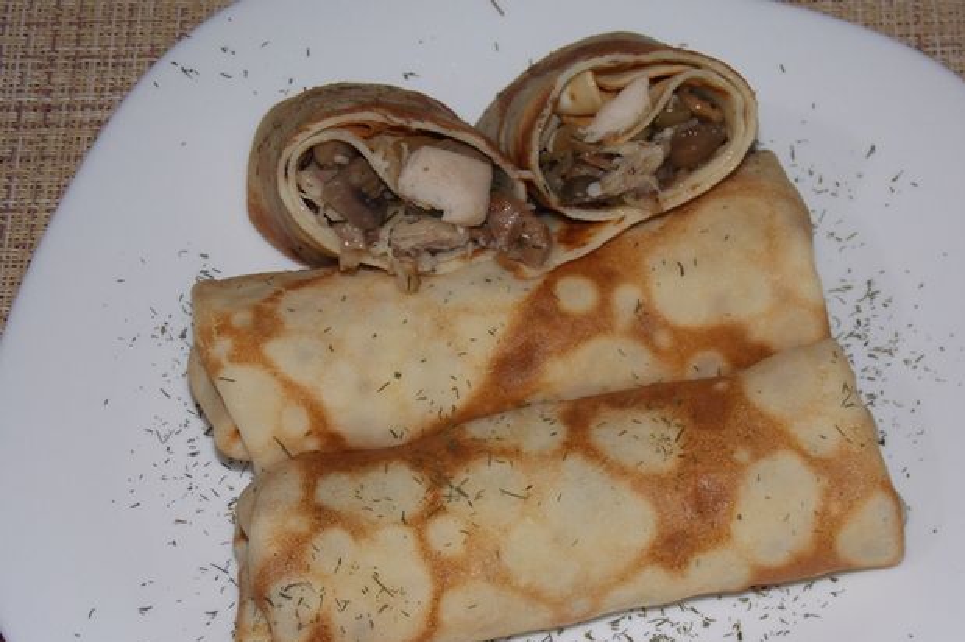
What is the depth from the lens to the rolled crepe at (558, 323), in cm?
60.9
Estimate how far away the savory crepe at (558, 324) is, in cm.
60.9
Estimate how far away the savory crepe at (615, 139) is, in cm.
62.4
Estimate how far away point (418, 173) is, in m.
0.596
